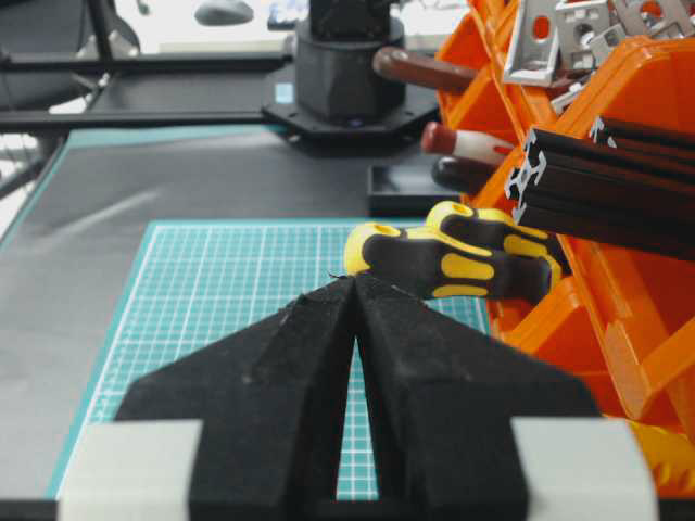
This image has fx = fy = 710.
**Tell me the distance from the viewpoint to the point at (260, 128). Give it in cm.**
73.8 centimeters or so.

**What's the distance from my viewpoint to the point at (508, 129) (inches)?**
That's 16.6 inches.

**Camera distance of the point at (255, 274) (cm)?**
It's 55.6 centimeters away.

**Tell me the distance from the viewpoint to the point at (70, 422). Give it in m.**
It's about 0.454 meters away.

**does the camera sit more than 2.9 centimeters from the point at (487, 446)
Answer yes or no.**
yes

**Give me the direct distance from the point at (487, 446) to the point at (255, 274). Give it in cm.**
Approximately 49.6 centimeters.

